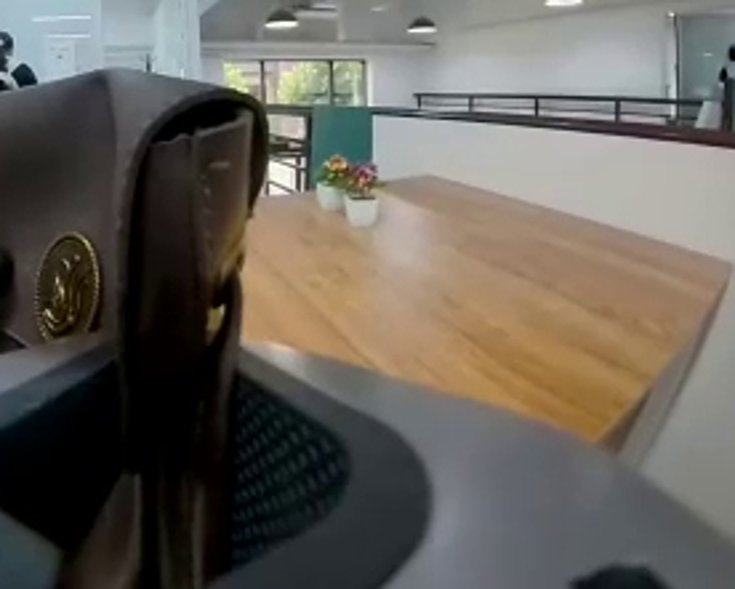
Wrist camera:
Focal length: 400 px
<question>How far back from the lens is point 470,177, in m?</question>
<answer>1.436 metres</answer>
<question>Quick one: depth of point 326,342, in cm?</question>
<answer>59.4 centimetres</answer>
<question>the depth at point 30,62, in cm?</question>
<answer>234.2 centimetres</answer>
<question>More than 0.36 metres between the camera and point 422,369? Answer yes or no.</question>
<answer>yes</answer>
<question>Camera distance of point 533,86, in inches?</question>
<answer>240.0 inches</answer>
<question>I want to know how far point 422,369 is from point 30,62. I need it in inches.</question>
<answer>160.5 inches</answer>
